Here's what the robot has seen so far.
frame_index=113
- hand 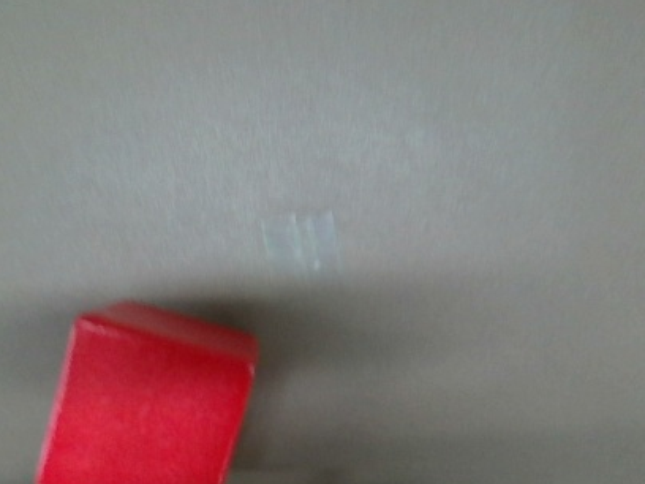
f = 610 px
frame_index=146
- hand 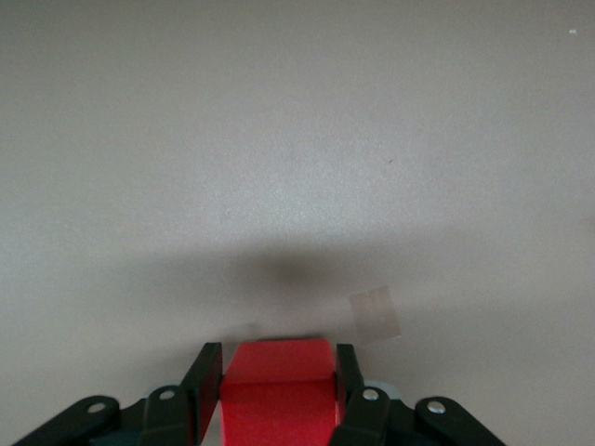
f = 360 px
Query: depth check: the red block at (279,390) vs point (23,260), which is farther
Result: point (23,260)
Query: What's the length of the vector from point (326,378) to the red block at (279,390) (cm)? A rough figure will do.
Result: 2 cm
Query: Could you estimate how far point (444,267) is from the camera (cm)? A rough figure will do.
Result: 20 cm
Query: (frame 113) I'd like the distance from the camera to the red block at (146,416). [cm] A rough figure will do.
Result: 15 cm
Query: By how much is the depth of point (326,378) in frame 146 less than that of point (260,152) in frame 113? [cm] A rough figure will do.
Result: 6 cm
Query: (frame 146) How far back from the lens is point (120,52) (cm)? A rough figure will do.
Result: 20 cm
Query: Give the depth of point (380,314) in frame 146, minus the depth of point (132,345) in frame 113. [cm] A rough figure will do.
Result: 5 cm
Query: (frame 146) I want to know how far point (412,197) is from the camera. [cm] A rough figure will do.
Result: 20 cm
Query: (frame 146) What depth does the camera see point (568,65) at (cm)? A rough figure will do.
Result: 20 cm
